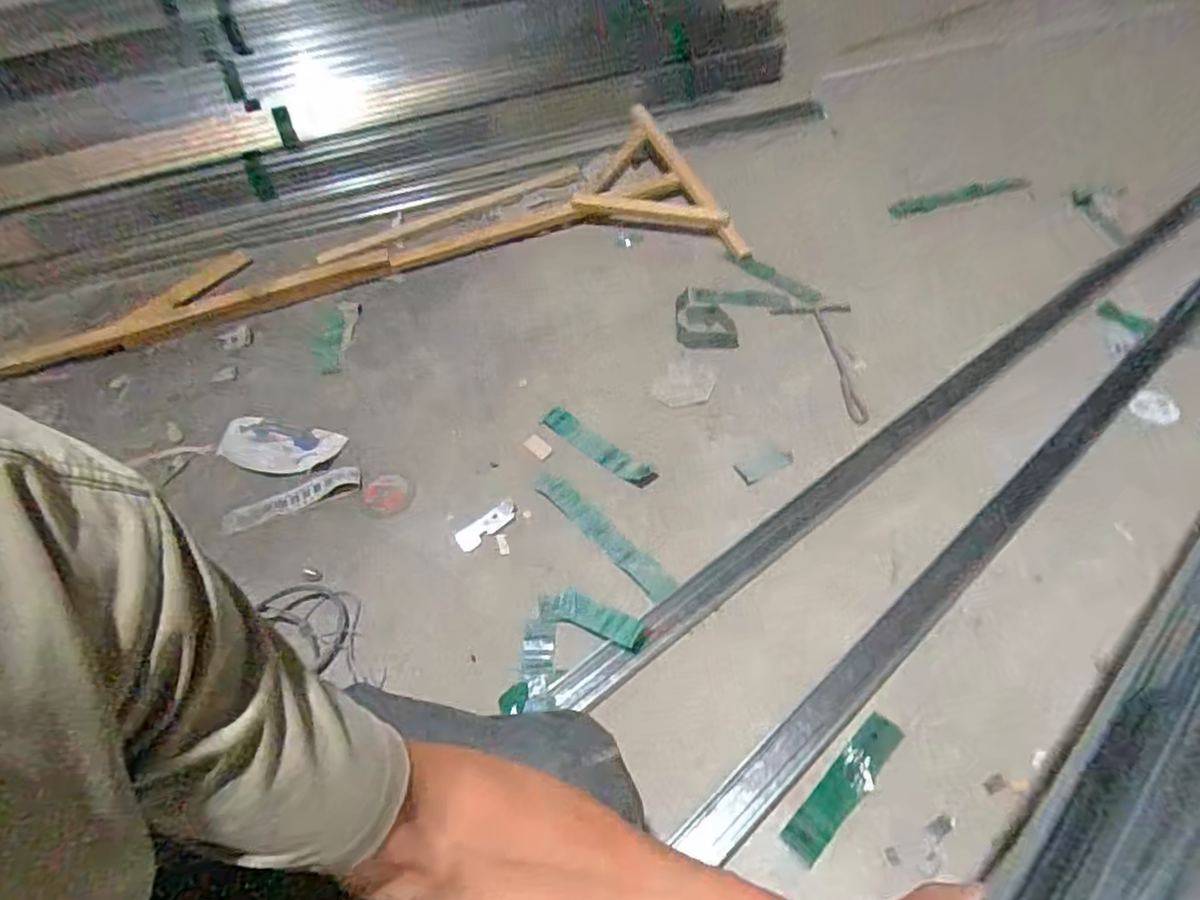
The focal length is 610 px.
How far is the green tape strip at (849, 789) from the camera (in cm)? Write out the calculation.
Opposite edges: (893, 722), (794, 854)
True size ≈ 18.0 cm
Apparent size = √((893 - 794)² + (854 - 722)²) = 165 px
Depth = focal length × true size / apparent size = 610 × 18.0 / 165 = 66.5 cm
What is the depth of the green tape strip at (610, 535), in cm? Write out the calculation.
Opposite edges: (542, 474), (668, 595)
True size ≈ 25.4 cm
Apparent size = √((668 - 542)² + (595 - 474)²) = 175 px
Depth = focal length × true size / apparent size = 610 × 25.4 / 175 = 88.5 cm
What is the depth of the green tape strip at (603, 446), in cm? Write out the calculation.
Opposite edges: (544, 414), (651, 481)
True size ≈ 20.2 cm
Apparent size = √((651 - 544)² + (481 - 414)²) = 126 px
Depth = focal length × true size / apparent size = 610 × 20.2 / 126 = 97.8 cm
